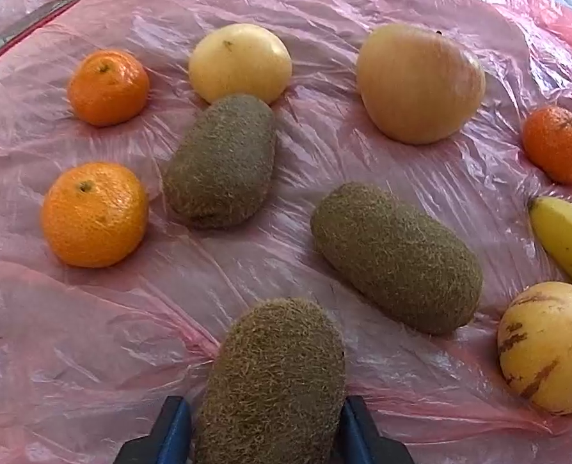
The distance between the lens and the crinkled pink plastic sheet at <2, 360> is 4 inches.
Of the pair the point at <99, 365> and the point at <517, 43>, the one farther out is the point at <517, 43>.
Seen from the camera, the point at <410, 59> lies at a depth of 7 inches.
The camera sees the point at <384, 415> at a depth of 4 inches.
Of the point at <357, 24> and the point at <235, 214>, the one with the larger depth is the point at <357, 24>.
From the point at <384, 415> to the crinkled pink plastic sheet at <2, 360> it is 5 inches.
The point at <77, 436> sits 4 inches from the camera.
